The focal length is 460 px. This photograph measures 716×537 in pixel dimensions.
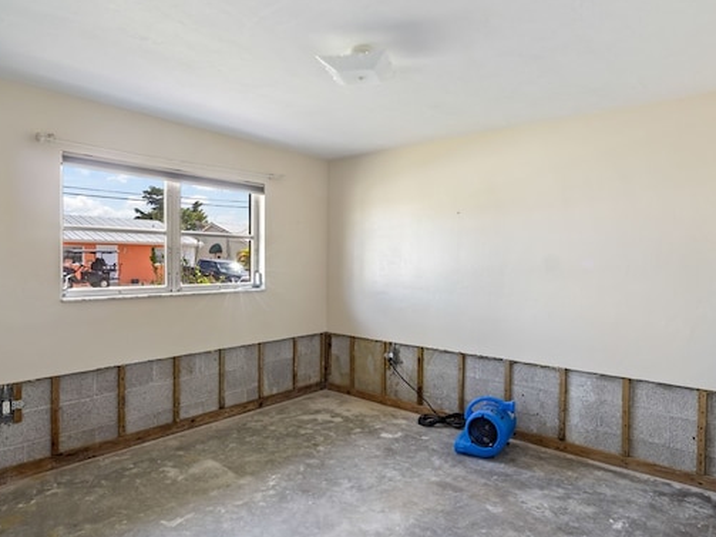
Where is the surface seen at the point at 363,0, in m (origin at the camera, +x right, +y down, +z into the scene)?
(0.03, -1.19, 2.05)

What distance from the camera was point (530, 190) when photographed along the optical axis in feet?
12.7

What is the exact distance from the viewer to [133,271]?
384cm

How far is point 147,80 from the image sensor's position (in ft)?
9.98

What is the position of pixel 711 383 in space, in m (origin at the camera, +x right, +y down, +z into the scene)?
(2.40, 0.78, 3.07)

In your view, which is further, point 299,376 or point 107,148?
point 299,376

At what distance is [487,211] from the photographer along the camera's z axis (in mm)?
4138

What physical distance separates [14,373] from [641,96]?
470 centimetres

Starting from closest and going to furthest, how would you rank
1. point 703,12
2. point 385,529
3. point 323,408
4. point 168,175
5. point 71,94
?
point 703,12
point 385,529
point 71,94
point 168,175
point 323,408

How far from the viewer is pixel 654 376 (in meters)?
3.29

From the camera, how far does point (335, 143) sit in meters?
4.60

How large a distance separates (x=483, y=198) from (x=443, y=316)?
46.8 inches

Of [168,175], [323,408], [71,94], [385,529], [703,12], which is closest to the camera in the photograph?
[703,12]

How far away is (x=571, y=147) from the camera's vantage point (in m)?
3.65

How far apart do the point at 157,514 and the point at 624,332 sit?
342 centimetres

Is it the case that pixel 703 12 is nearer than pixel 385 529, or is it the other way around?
pixel 703 12

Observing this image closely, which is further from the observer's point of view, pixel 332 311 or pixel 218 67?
pixel 332 311

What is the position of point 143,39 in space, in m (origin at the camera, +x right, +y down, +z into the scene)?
(-1.14, -1.21, 2.46)

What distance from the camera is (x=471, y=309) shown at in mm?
4264

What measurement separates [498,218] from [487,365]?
134cm

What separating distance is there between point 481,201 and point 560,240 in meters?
0.78

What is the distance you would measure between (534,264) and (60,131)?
378cm

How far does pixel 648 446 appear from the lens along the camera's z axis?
332 cm
